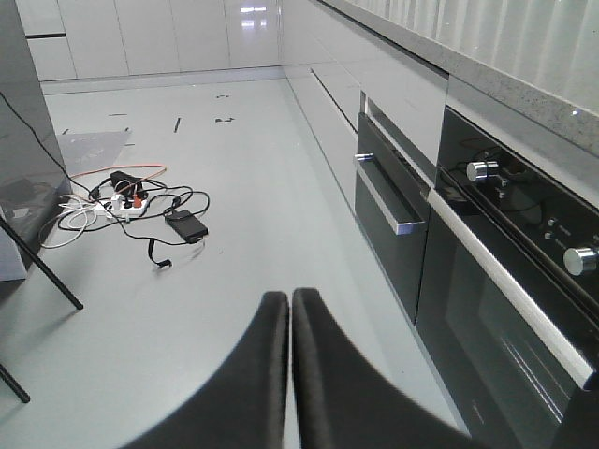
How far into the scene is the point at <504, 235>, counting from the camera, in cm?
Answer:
about 72.1 centimeters
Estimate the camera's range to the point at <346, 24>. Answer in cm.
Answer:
about 152.1 centimeters
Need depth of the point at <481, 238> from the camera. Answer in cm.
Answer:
about 76.1 centimeters
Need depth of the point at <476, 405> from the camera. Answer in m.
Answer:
about 0.908 meters
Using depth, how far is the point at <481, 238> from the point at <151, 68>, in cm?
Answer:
about 332.4 centimeters
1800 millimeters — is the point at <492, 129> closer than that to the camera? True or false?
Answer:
true
